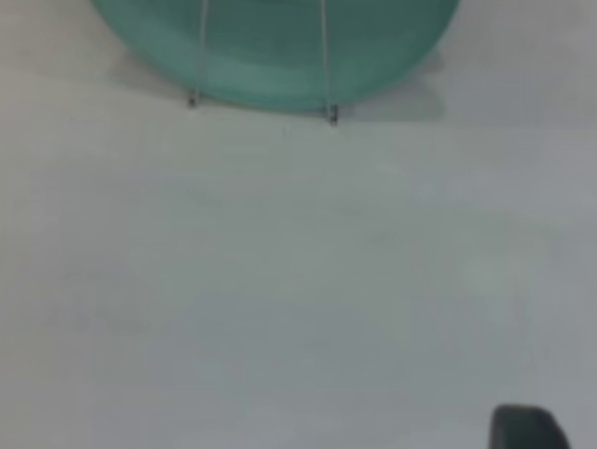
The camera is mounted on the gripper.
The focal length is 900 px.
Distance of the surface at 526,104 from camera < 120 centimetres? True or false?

true

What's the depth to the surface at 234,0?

53.5 centimetres

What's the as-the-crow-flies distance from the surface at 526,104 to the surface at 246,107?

17.1 centimetres

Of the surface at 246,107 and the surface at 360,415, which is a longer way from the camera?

the surface at 246,107

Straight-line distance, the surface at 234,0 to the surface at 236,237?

14.5 centimetres

